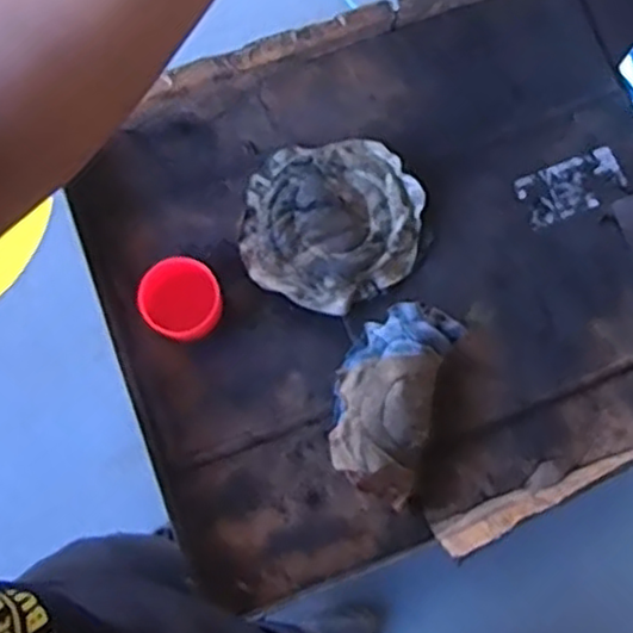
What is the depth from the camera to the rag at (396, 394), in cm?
68.6
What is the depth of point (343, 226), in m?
0.72
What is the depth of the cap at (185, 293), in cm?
70.1
